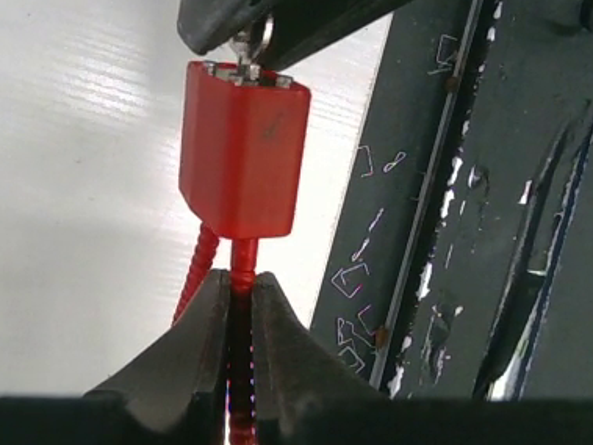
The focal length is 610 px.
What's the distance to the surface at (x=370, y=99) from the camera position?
approx. 0.251 meters
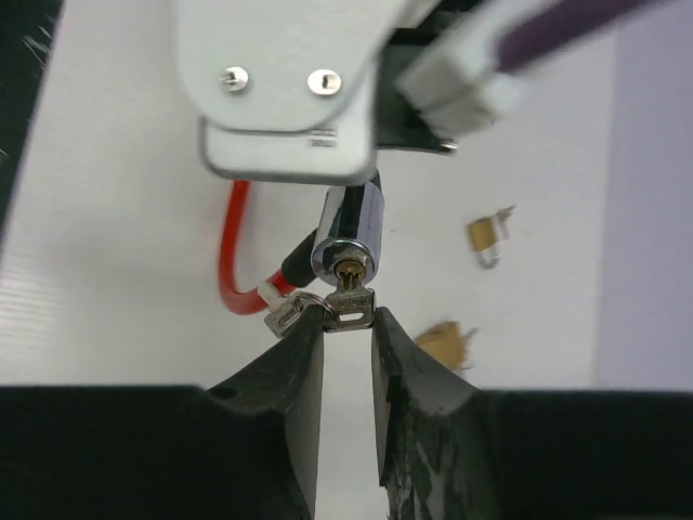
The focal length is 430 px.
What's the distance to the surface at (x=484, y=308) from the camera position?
approx. 0.488 meters
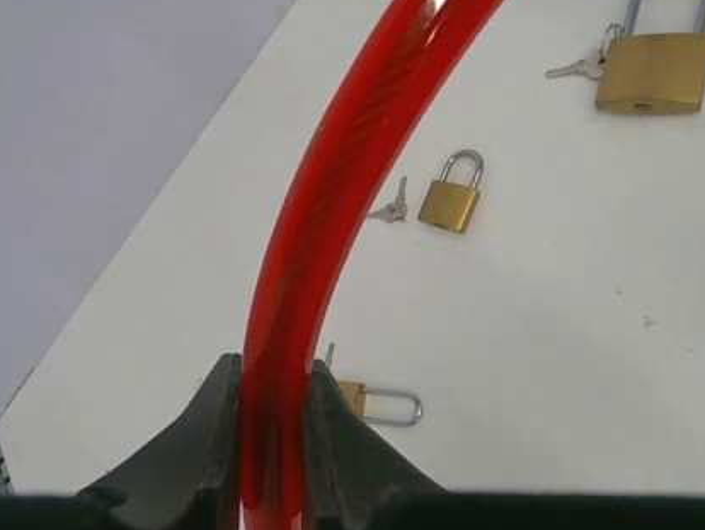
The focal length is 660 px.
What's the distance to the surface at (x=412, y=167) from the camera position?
approx. 0.508 meters
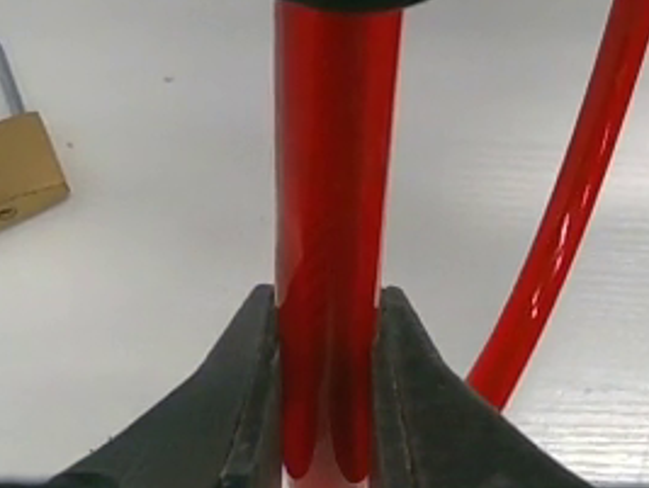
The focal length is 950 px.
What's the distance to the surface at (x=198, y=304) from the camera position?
approx. 0.408 meters
